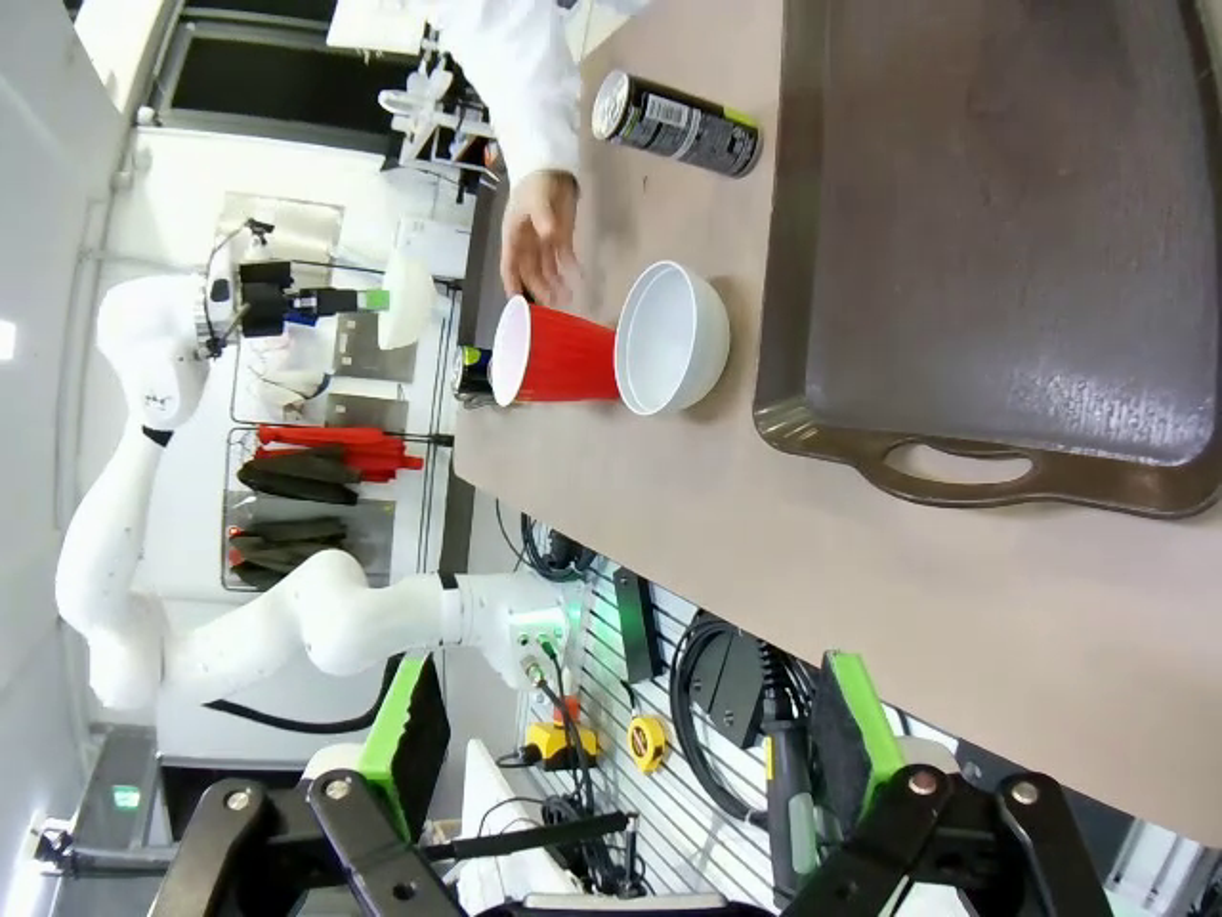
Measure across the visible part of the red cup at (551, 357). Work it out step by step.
Real size ≈ 7.8 cm
Edges: (548, 308), (554, 399)
Apparent size = √((554 - 548)² + (399 - 308)²) = 91 px
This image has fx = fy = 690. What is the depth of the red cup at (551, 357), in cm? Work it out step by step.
Distance from the camera = focal length · real size / apparent size = 690 · 7.8 / 91 = 59.1 cm
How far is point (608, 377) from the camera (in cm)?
59.8
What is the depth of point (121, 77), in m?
2.928
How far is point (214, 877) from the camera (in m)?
0.072
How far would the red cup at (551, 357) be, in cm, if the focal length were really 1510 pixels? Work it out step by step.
Distance from the camera = focal length · real size / apparent size = 1510 · 7.8 / 91 = 129.4 cm
